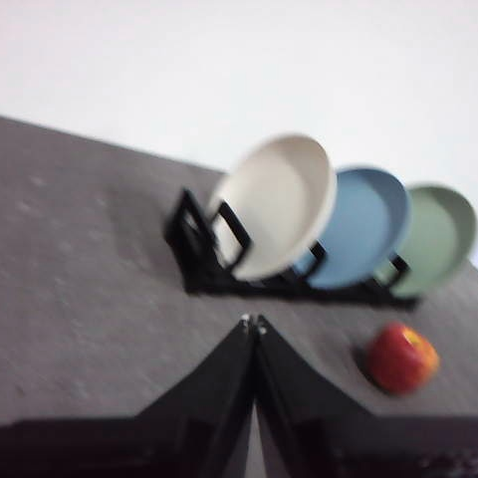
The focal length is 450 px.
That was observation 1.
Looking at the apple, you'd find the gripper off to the left in this shot.
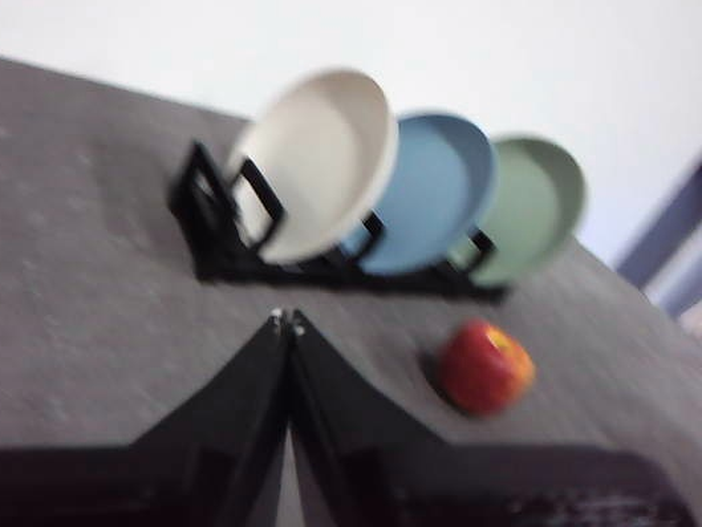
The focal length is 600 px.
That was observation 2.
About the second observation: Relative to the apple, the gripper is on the left.
